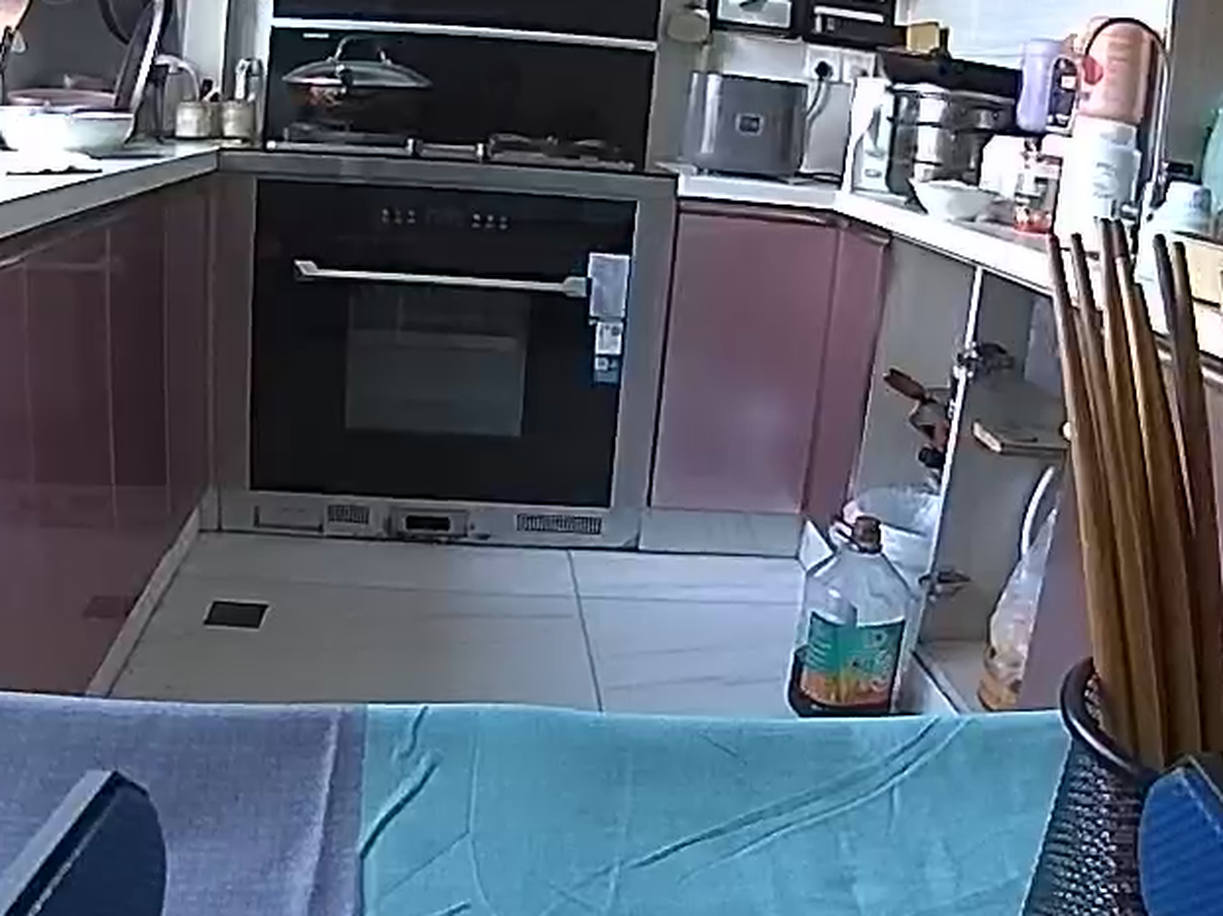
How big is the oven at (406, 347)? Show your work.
Actual size ≈ 81.1 cm
Edges: (250, 337), (658, 365)
Size in the image = √((658 - 250)² + (365 - 337)²) = 409 px
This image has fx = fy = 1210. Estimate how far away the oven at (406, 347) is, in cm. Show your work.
Distance = focal length × actual size / size in the image = 1210 × 81.1 / 409 = 239.9 cm
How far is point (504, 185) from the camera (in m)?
2.270
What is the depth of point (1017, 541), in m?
1.816
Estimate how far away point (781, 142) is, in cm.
241.2
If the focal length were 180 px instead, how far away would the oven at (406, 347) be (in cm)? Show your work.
Distance = focal length × actual size / size in the image = 180 × 81.1 / 409 = 35.7 cm
